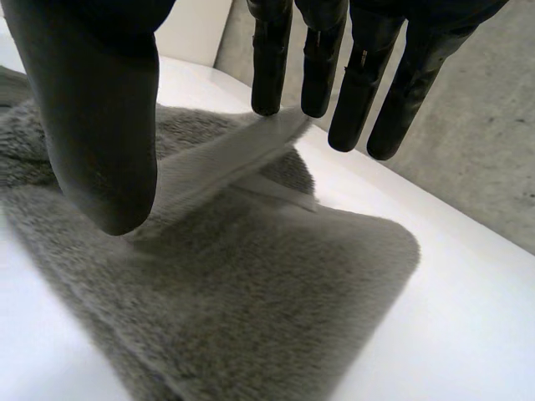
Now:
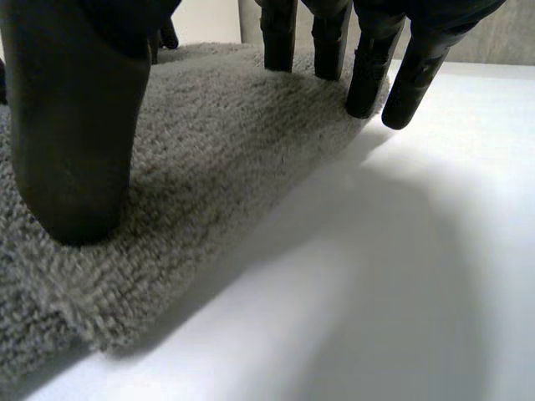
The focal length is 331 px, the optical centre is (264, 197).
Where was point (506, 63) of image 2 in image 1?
[405, 177]
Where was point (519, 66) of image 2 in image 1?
[411, 184]
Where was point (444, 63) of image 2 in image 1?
[361, 155]
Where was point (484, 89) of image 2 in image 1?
[367, 193]
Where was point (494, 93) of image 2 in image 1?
[370, 200]
